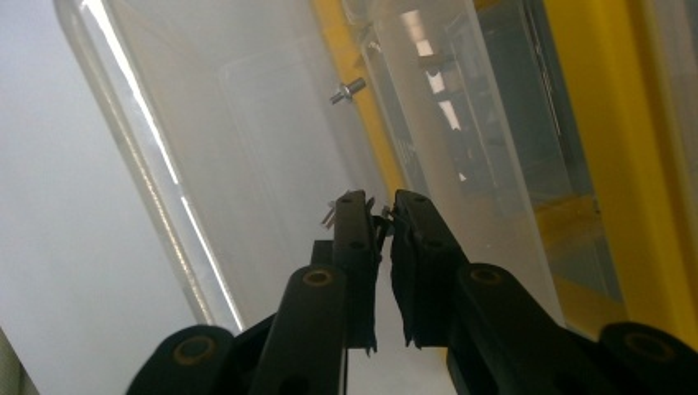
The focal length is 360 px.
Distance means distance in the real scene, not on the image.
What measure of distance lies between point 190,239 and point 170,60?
0.128m

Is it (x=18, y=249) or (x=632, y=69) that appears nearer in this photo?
(x=632, y=69)

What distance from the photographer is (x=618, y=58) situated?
0.063m

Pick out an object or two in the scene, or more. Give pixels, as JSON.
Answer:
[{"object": "small screw", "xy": [382, 213]}]

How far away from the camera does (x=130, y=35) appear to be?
9.58 inches

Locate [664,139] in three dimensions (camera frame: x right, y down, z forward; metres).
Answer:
(0.057, -0.011, 0.064)

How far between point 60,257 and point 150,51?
6.24 inches

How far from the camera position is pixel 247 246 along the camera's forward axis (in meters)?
0.267

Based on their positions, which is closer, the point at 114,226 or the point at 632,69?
the point at 632,69

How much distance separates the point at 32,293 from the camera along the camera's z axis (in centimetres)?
25.1

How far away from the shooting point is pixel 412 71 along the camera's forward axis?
14.6 centimetres

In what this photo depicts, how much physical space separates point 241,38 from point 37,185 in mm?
174

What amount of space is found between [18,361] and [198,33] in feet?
0.872

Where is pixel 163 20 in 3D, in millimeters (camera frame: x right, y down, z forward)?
(-127, -122, 245)

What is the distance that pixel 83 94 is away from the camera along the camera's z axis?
24.3cm

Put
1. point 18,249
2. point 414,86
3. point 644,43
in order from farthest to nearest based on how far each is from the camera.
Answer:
point 18,249, point 414,86, point 644,43

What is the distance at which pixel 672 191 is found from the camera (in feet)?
0.218

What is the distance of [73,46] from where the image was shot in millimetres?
240
